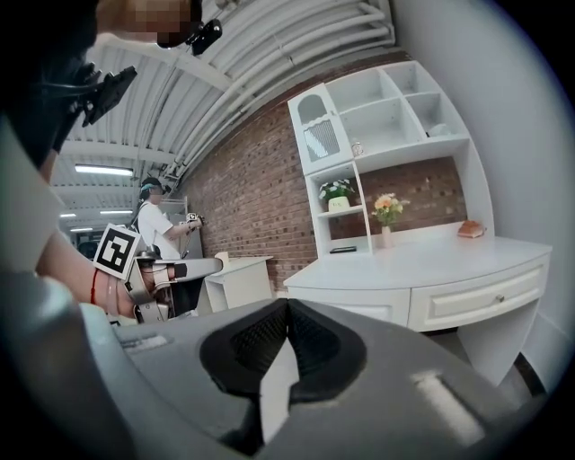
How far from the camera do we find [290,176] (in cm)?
118.9

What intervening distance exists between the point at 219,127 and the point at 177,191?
2.386 meters

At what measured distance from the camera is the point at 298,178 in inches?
45.20

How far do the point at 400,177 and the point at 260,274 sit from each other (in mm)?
1324

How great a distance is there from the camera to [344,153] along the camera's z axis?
642 mm

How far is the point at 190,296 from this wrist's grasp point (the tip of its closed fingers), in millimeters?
222

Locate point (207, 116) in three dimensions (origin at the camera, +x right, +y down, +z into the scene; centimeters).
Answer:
(-100.2, -140.6, 122.6)

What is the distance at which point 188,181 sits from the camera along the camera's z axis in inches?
96.65

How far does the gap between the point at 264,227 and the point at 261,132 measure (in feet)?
3.595

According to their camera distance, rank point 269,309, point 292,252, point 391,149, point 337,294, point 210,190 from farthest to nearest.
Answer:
point 210,190 → point 292,252 → point 391,149 → point 337,294 → point 269,309

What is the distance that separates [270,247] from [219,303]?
2.300ft

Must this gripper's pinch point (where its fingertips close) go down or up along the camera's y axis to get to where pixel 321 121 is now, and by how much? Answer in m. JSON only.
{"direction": "up", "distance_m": 0.721}

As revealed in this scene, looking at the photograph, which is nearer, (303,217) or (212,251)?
(303,217)

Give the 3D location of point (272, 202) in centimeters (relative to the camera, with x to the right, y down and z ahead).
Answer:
(-16.5, -27.4, 130.3)

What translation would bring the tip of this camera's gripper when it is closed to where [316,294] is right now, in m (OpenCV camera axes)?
(0.094, 0.151, 0.302)

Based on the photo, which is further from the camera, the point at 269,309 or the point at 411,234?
the point at 411,234

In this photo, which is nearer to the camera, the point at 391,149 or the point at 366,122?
the point at 391,149

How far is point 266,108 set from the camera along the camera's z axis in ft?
4.289

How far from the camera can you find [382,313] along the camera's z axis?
30.6 cm

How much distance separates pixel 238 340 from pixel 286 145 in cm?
143.5

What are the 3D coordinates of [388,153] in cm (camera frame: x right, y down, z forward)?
(51.7, -40.6, 56.2)

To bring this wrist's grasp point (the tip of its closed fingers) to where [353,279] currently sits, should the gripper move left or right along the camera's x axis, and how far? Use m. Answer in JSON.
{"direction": "right", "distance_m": 0.210}

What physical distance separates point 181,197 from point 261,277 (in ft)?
10.035

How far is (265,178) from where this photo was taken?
52.55 inches

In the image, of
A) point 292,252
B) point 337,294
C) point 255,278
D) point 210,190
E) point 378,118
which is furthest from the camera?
point 210,190

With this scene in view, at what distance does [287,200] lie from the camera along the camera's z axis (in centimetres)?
121.5

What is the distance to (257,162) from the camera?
1.385 m
